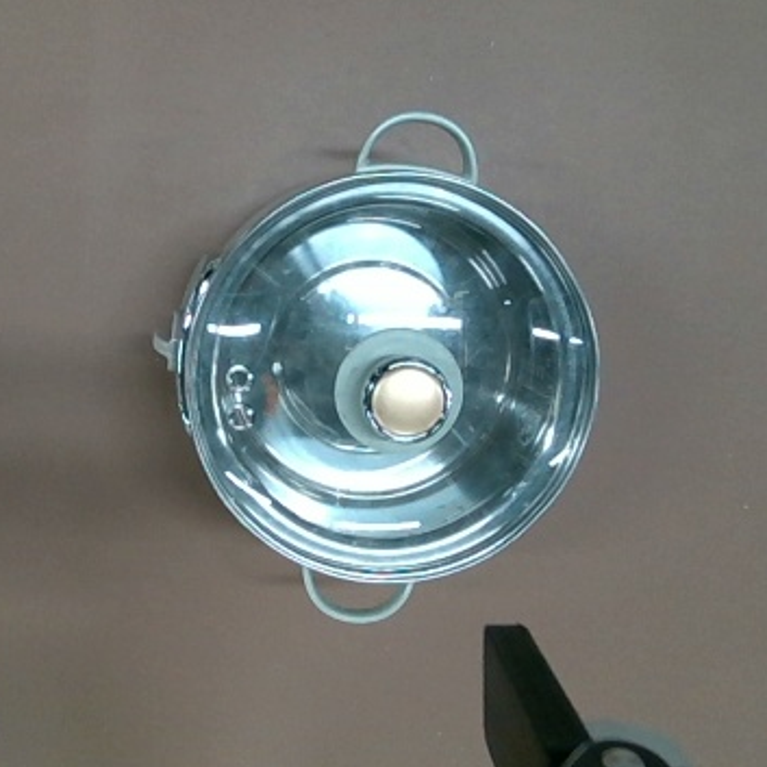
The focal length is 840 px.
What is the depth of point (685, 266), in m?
0.623
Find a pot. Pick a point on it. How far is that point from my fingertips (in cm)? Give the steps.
Where the fingertips would meet: at (236, 642), depth ≈ 16.4 cm
Pot: at (381, 355), depth ≈ 45.2 cm
Forward = object depth − fingertip depth = 45.2 − 16.4 = 28.8 cm
Right of the fingertips ≈ 5.9 cm
Down from the fingertips ≈ -4.9 cm
Distance = √(forward² + right² + down²) = √(28.8² + 5.9² + (-4.9)²) = 29.8 cm
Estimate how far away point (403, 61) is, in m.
0.598
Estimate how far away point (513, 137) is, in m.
0.607
